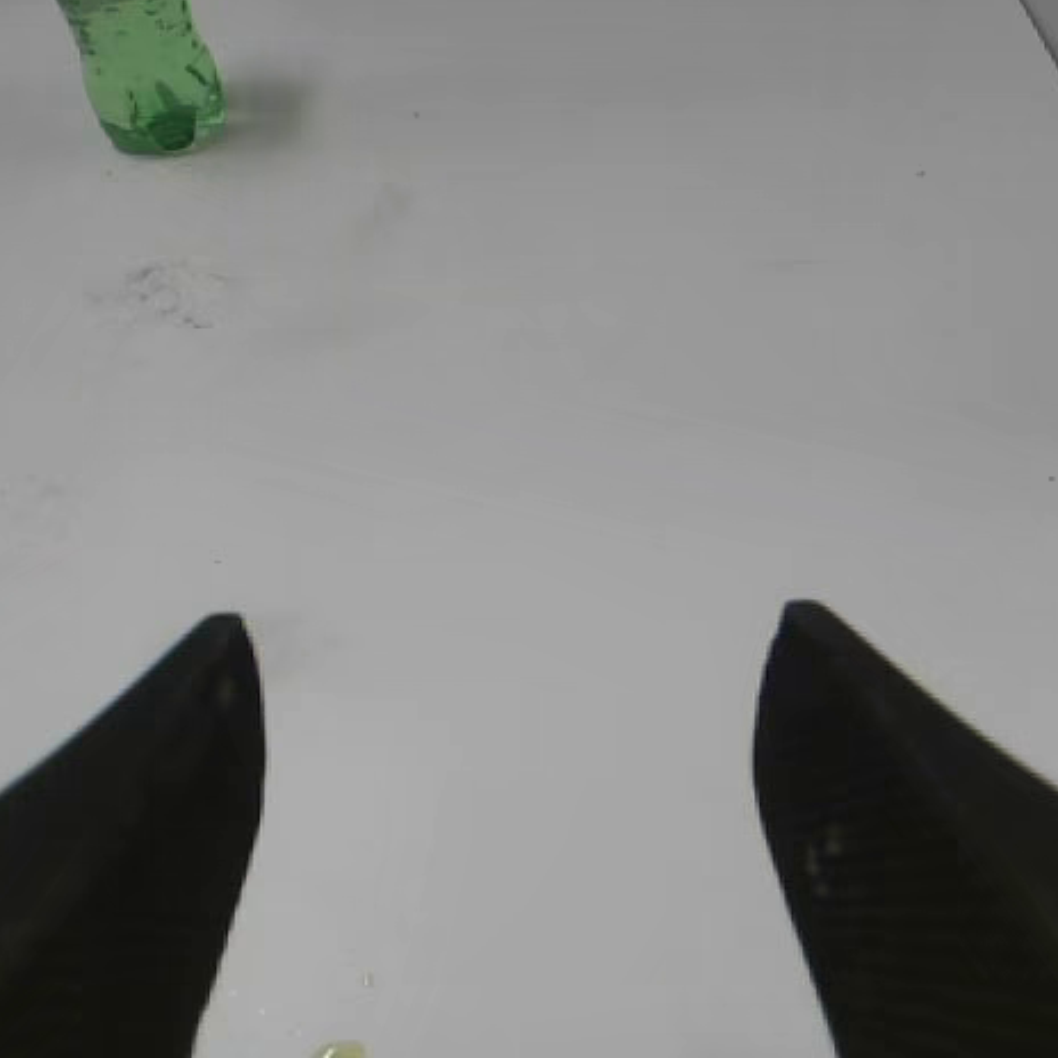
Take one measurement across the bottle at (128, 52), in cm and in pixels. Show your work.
True size ≈ 5.1 cm
Edge pixels: (83, 67), (194, 31)
Size in pixels = √((194 − 83)² + (67 − 31)²) = 117 px
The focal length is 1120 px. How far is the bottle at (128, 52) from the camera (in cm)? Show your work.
Depth = focal length × true size / size in pixels = 1120 × 5.1 / 117 = 48.8 cm
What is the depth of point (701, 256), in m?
0.482
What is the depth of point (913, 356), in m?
0.446
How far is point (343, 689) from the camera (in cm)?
36.6
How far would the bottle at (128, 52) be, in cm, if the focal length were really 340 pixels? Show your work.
Depth = focal length × true size / size in pixels = 340 × 5.1 / 117 = 14.8 cm
